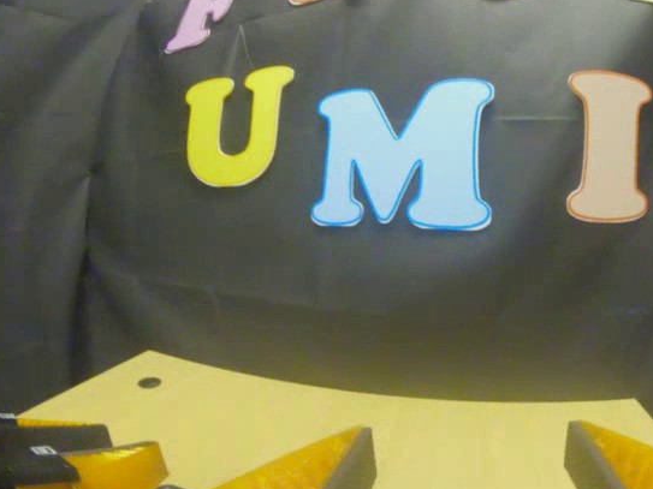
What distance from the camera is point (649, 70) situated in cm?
43.4

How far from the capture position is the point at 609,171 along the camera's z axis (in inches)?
19.00

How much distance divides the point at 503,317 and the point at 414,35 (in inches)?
25.00

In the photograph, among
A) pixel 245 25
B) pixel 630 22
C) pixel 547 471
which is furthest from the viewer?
pixel 245 25

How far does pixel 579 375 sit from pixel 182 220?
922 mm

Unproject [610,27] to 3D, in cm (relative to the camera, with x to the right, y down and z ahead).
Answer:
(46.3, -48.7, 46.2)

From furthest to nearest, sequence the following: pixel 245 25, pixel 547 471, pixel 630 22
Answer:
1. pixel 245 25
2. pixel 630 22
3. pixel 547 471

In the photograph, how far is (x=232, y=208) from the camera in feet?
2.724

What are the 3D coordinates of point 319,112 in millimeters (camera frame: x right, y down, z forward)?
(-31, -298, 744)

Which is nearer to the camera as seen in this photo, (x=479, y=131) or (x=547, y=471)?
(x=547, y=471)

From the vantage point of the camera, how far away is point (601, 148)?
1.595ft

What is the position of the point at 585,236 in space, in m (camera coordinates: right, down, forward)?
(0.406, -0.021, 0.512)

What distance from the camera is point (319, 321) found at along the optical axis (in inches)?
29.48

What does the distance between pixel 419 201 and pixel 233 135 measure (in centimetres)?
46.8

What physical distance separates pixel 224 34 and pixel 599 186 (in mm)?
970

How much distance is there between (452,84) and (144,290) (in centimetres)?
89.8

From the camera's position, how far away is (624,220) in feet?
1.562

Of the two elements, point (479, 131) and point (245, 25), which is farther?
point (245, 25)

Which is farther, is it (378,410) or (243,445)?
(378,410)

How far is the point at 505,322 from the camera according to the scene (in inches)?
22.91

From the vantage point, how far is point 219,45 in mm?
860

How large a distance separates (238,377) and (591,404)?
0.681 m

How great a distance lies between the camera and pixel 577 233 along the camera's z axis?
1.698 ft
